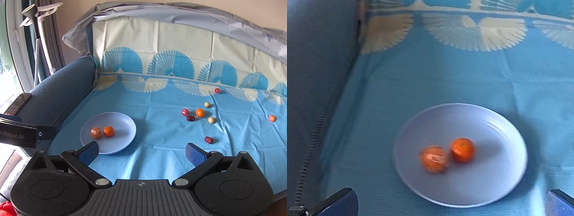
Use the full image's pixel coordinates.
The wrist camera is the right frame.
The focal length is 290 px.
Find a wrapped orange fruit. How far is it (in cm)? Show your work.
Location: (435, 159)
Endpoints: (428, 147), (441, 172)
Size in pixels = √((441 - 428)² + (172 - 147)²) = 28 px
Actual size ≈ 4.0 cm
Distance = focal length · actual size / size in pixels = 290 · 4.0 / 28 = 41.4 cm
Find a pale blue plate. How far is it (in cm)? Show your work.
Location: (501, 142)
Endpoints: (392, 155), (527, 155)
Size in pixels = 527 - 392 = 135 px
Actual size ≈ 19.5 cm
Distance = focal length · actual size / size in pixels = 290 · 19.5 / 135 = 41.9 cm
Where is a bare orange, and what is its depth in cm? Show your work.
Location: (463, 150)
Endpoints: (450, 150), (475, 150)
Size in pixels = 475 - 450 = 25 px
Actual size ≈ 3.7 cm
Distance = focal length · actual size / size in pixels = 290 · 3.7 / 25 = 42.9 cm
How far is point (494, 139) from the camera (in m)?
0.455
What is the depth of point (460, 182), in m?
0.399
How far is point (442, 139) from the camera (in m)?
0.452
